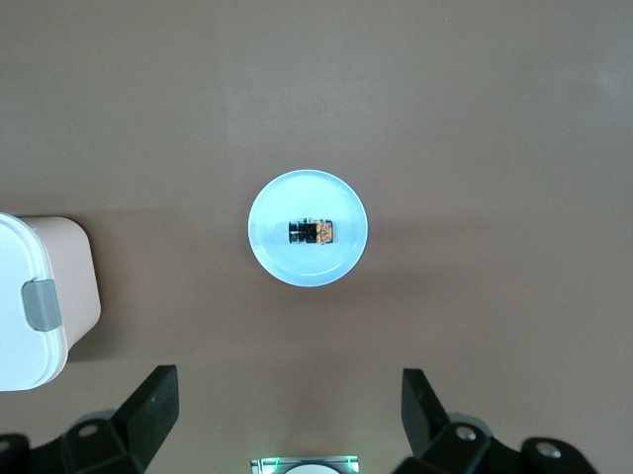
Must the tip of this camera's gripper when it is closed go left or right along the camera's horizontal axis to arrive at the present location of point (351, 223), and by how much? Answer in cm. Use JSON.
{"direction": "right", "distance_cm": 6.2}

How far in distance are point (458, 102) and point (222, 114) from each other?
1.162 feet

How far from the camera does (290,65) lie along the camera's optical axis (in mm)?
560

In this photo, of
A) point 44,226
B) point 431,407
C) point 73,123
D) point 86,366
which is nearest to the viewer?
point 431,407

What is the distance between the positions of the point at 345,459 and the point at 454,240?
0.437m

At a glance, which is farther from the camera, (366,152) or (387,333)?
(387,333)

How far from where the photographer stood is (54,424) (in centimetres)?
67.9

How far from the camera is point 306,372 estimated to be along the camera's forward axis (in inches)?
25.82

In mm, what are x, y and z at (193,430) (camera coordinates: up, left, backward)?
(-343, 225, -680)

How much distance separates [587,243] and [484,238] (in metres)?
0.166

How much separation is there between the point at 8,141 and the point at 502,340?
2.795ft

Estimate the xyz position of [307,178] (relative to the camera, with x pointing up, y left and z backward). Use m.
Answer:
(0.093, 0.018, -0.588)

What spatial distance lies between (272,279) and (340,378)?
21.0cm

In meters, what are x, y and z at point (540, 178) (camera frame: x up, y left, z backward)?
(0.093, -0.342, -0.587)

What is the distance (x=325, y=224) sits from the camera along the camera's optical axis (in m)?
0.587

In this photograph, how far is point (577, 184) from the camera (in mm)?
588

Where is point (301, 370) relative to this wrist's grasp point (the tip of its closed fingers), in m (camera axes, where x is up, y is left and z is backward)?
(-0.167, 0.020, -0.491)

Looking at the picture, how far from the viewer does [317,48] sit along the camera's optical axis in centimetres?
55.5

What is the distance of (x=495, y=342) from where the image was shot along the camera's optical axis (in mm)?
640

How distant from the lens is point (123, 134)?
58.2 centimetres

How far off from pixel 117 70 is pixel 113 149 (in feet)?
0.381

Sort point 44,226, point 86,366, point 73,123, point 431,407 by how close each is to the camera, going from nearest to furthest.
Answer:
point 431,407 < point 44,226 < point 73,123 < point 86,366

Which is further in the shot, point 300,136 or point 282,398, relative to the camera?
point 282,398

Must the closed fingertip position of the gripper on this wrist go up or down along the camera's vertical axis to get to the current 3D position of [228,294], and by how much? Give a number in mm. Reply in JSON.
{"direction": "down", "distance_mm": 33}

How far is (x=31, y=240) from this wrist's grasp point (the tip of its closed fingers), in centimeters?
44.8

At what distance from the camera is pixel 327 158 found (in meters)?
0.587
